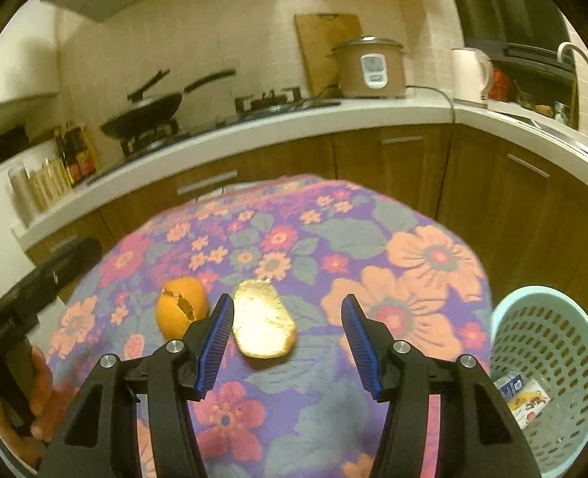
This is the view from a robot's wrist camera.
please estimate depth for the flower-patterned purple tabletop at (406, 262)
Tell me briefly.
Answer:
I'd say 21.9 centimeters.
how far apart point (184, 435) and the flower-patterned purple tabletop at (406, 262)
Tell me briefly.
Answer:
It comes to 23.0 centimeters.
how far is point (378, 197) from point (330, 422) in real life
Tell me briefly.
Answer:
About 28.8 centimeters apart.
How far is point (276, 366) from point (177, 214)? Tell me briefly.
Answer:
Straight line: 36.9 centimeters.
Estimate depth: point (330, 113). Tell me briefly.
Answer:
46.8 centimeters, roughly.
